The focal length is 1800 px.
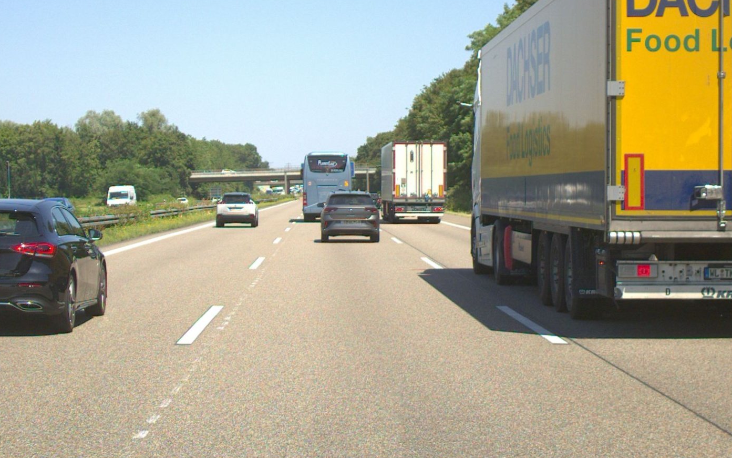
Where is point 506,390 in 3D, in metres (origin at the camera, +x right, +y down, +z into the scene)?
(1.08, 1.23, 13.92)

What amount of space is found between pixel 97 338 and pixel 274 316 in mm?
3376

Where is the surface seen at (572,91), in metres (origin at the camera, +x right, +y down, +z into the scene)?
(2.50, -1.65, 21.87)

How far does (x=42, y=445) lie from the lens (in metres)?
10.8

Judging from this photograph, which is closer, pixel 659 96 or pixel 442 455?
pixel 442 455

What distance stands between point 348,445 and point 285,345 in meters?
6.78

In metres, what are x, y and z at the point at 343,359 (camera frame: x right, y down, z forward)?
(-0.20, 1.18, 16.42)

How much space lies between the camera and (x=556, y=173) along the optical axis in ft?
76.6

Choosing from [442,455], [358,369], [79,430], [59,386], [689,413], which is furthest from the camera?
[358,369]

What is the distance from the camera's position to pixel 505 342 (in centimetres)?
1818

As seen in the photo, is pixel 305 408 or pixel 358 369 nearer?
pixel 305 408

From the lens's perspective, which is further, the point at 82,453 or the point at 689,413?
the point at 689,413

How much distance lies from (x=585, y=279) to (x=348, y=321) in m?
3.03

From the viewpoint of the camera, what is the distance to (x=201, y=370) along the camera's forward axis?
15.3 metres

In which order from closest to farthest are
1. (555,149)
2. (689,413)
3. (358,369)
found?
(689,413) < (358,369) < (555,149)

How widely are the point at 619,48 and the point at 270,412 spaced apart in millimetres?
7374

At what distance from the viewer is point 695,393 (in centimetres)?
1384

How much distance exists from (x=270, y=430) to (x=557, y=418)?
198cm

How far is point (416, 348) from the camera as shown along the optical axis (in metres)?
17.6

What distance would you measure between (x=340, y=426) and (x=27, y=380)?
3.70m

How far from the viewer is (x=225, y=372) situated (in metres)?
15.3

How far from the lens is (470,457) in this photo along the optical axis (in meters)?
10.5

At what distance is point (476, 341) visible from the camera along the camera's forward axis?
18.4 meters
